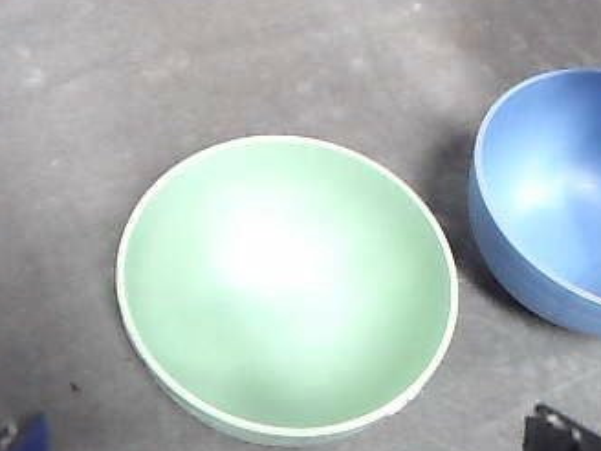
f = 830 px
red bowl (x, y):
not in frame
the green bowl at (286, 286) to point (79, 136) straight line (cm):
15.7
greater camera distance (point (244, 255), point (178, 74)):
point (178, 74)
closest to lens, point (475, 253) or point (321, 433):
point (321, 433)
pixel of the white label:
not visible
